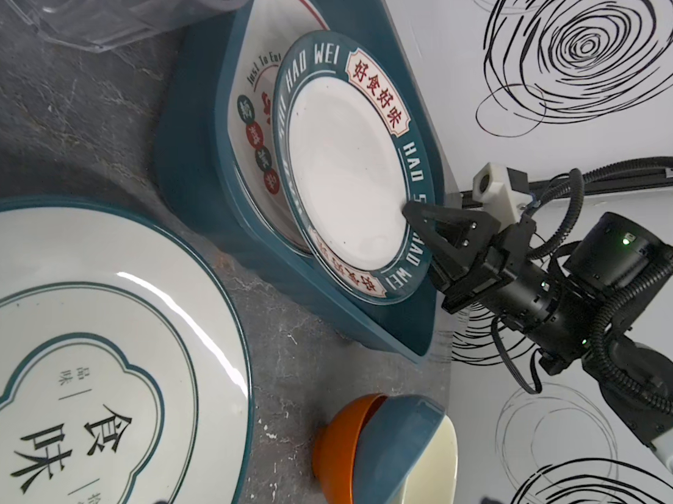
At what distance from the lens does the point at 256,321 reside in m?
0.304

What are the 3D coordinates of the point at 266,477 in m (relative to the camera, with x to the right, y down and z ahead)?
(-0.054, 0.163, 0.302)

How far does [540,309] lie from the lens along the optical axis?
1.203ft

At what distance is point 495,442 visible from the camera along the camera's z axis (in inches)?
29.68

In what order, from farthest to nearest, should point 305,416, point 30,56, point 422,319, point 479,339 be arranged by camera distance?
point 479,339, point 422,319, point 305,416, point 30,56

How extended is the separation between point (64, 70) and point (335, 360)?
0.303m

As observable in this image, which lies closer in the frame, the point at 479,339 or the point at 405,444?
the point at 405,444

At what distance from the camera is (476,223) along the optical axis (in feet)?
1.248

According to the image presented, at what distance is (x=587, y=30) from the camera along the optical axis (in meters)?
0.625

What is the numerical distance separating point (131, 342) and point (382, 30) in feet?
1.063

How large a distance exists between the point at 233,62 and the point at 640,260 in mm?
354

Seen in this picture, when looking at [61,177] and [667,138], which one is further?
[667,138]

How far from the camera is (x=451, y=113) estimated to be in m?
0.791

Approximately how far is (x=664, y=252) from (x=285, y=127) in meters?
0.327

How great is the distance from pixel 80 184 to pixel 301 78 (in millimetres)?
165

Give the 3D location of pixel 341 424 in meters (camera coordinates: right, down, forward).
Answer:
(0.004, 0.137, 0.336)

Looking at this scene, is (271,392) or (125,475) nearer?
(125,475)

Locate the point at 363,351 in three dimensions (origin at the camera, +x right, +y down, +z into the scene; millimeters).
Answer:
(31, 108, 462)

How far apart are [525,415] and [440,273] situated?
52.3 cm

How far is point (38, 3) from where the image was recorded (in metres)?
0.176

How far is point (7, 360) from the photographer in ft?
0.516

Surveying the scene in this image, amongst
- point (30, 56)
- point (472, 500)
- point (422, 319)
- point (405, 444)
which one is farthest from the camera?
point (472, 500)

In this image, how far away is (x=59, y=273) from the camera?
169 mm
